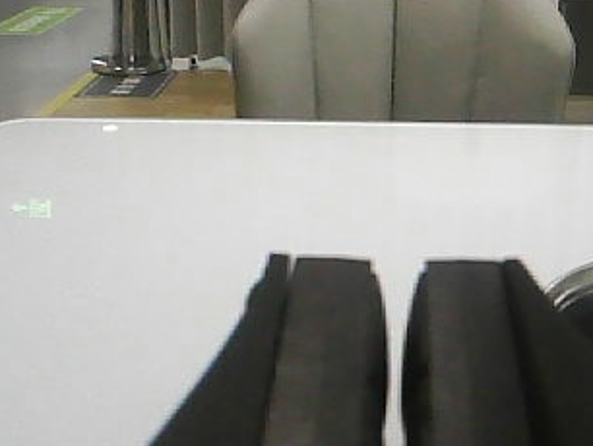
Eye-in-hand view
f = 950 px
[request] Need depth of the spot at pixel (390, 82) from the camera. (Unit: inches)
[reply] It's about 54.5 in away.
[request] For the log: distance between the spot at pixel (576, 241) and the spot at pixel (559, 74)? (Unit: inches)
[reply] Straight line: 25.3 in.
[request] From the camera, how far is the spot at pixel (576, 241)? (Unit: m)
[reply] Maybe 0.671 m.
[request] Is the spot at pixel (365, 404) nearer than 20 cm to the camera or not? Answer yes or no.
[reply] yes
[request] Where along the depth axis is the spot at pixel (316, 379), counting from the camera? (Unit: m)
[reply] Close to 0.090 m.
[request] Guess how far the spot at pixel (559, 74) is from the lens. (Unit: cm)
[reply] 125.6 cm.
